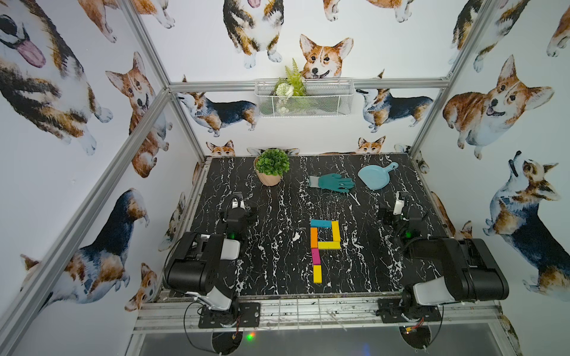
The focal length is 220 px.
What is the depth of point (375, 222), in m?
0.98
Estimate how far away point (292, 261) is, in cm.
87.1
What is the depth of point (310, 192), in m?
1.09
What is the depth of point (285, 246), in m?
0.91
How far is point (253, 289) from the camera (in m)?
0.81
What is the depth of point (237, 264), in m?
0.87
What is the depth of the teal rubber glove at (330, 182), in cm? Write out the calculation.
Real size ≈ 22.8 cm
Endpoints: (308, 178), (353, 185)
Size in the image = sqrt((353 - 308)^2 + (185 - 178)^2) = 46 px
Depth = focal length * real size / size in the image = 220 * 22.8 / 46 = 109.0 cm
